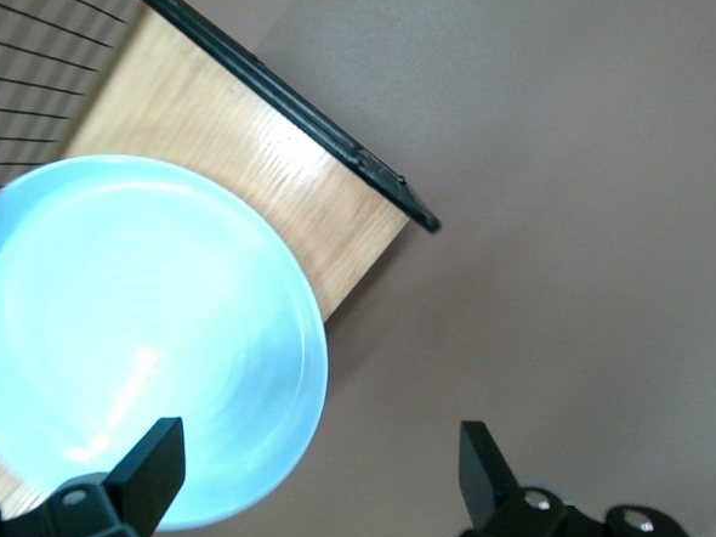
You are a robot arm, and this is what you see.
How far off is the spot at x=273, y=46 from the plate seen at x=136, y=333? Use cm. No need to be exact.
24cm
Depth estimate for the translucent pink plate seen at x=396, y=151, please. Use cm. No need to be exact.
No translucent pink plate in this image
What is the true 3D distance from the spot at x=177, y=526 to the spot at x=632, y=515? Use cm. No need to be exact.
22cm
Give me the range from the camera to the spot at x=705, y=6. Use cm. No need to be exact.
32cm
